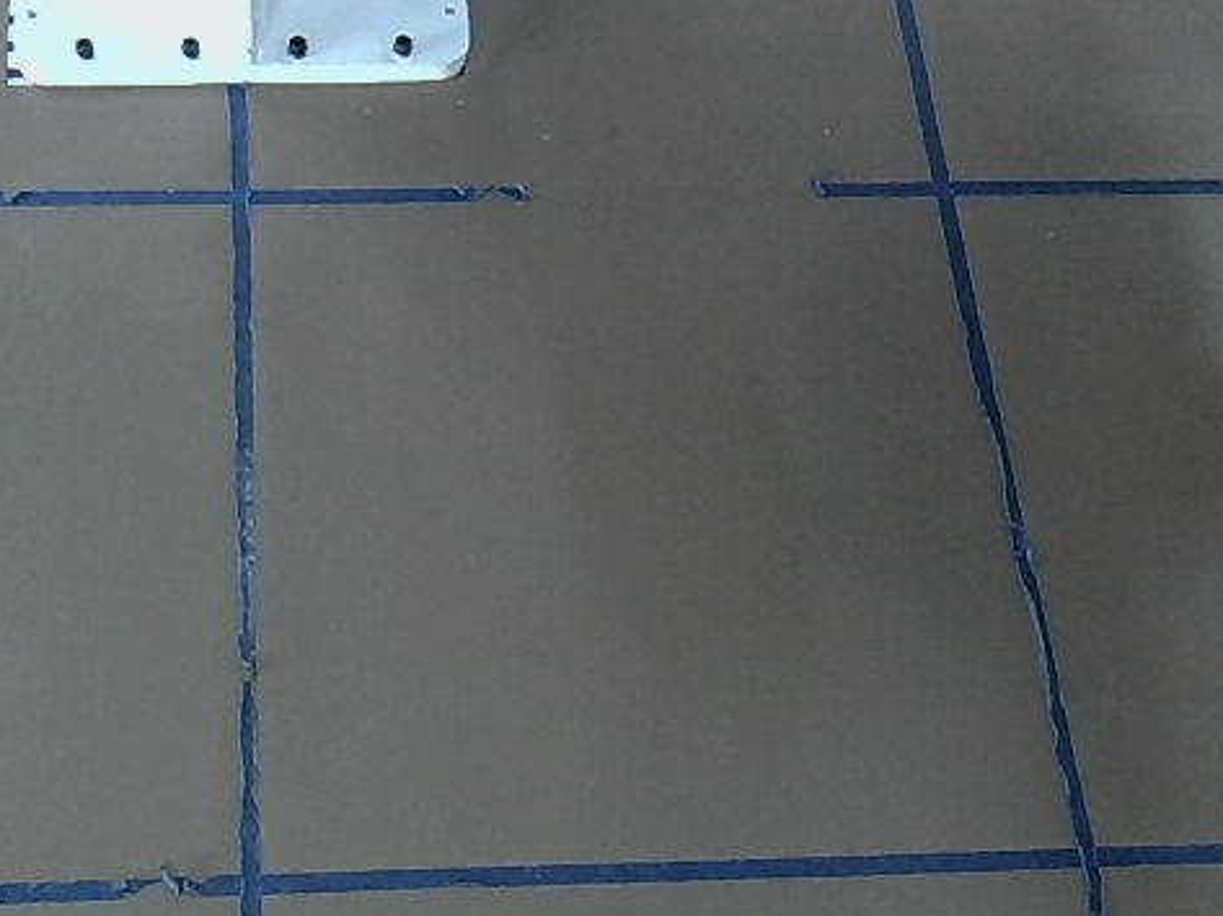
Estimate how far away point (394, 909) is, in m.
0.835
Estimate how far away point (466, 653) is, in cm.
89.3
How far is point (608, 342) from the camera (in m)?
0.971
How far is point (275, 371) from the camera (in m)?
0.954
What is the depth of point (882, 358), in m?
0.973
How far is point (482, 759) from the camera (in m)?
0.870
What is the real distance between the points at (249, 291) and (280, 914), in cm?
34.8
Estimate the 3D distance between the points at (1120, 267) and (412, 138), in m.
0.405
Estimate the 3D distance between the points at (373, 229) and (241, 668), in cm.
27.4
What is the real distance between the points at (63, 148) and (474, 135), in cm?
23.2
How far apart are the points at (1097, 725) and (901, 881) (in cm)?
13.5
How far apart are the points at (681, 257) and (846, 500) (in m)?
0.172
